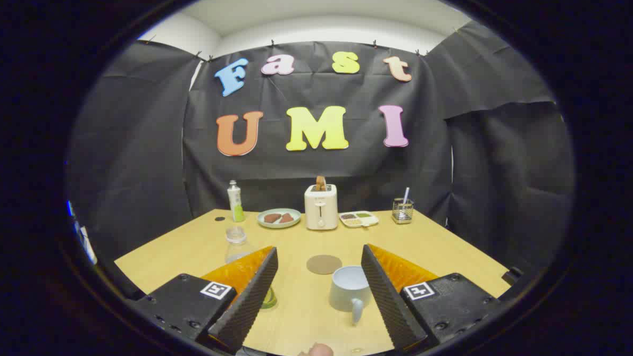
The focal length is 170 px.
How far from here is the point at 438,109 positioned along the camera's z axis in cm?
89.5

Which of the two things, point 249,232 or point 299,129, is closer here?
point 249,232

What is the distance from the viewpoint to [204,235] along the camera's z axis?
0.515m

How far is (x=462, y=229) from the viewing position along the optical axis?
0.759 m

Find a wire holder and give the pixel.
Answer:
(401, 210)

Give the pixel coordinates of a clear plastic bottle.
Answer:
[236, 243]

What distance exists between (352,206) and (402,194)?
1.081 feet

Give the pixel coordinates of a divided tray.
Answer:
(359, 219)

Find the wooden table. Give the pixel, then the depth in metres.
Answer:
(190, 247), 0.405 metres

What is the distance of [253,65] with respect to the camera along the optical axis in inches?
35.25

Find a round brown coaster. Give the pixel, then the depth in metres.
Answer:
[323,264], 0.391 metres

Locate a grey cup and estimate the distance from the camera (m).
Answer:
[349, 286], 0.209 m

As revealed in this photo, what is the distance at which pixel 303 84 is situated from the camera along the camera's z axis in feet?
3.023

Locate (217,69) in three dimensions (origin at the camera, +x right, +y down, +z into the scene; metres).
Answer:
(-0.776, -0.958, 0.869)

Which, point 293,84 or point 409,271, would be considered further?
point 293,84

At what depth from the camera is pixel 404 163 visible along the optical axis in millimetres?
934

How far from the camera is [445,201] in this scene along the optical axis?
0.935 m

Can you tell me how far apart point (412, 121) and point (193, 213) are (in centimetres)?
160.1

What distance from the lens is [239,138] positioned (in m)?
0.921

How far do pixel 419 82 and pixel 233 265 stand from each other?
143.8 centimetres

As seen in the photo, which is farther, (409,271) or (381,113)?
(381,113)

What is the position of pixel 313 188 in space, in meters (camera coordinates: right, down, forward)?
(-0.015, 0.055, 0.749)

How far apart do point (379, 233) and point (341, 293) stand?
40.0 centimetres
